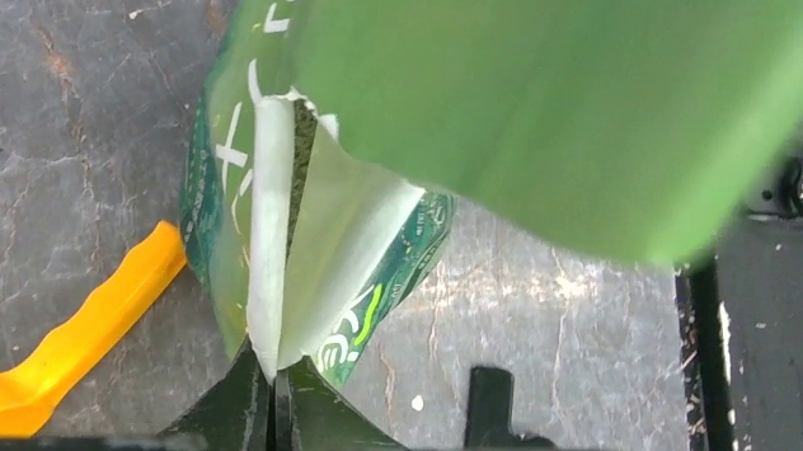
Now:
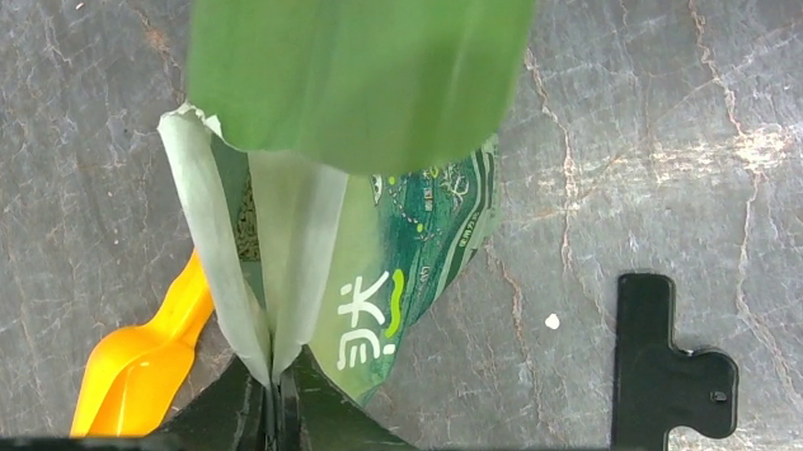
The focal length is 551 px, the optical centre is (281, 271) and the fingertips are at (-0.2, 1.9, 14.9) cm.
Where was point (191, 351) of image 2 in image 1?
[48, 408]
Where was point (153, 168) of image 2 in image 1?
[28, 196]
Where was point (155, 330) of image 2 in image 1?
[18, 382]
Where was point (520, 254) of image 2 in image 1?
[395, 339]
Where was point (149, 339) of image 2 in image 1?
[9, 392]
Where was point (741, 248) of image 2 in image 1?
[556, 354]
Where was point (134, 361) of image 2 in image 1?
out of view
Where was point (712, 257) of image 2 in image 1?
[537, 359]
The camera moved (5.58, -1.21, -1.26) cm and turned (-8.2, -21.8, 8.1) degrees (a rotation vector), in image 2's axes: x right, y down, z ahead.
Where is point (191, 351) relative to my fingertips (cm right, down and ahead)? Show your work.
In image 1: (48, 408)
Lens distortion: small
Corrected for the turn = (48, 408) rotated by (8.2, 21.8, -8.1) degrees = (287, 333)
Parallax in x = 287 - 191 = 96 px
Pixels from centre = 287 - 281 = 6 px
Depth = (focal length · move right - pixels from centre · move ahead) / parallax = (551 · 5.58 - 6 · (-1.26)) / 96 = (3074.58 - (-7.56)) / 96 = 3082.14 / 96 = 32.1 cm
Right of the camera = (x - centre x) · depth / focal length = (191 - 281) · 32.1 / 551 = -5.2 cm
Down from the camera = (y - centre y) · depth / focal length = (351 - 271) · 32.1 / 551 = 4.7 cm
Offset = (right, down, depth) - fingertips = (-5.2, 4.7, 32.1) - (-0.2, 1.9, 14.9) = (-5.0, 2.8, 17.2) cm
Is that point where the fingertips would close? no
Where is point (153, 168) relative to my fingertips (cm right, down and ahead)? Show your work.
In image 1: (28, 196)
Lens distortion: small
Corrected for the turn = (28, 196) rotated by (8.2, 21.8, -8.1) degrees = (237, 144)
Parallax in x = 237 - 153 = 84 px
Pixels from centre = 237 - 281 = -44 px
Depth = (focal length · move right - pixels from centre · move ahead) / parallax = (551 · 5.58 - (-44) · (-1.26)) / 84 = (3074.58 - 55.44) / 84 = 3019.14 / 84 = 35.9 cm
Right of the camera = (x - centre x) · depth / focal length = (153 - 281) · 35.9 / 551 = -8.3 cm
Down from the camera = (y - centre y) · depth / focal length = (168 - 271) · 35.9 / 551 = -6.7 cm
Offset = (right, down, depth) - fingertips = (-8.3, -6.7, 35.9) - (-0.2, 1.9, 14.9) = (-8.1, -8.6, 21.0) cm
Is that point where the fingertips would close? no
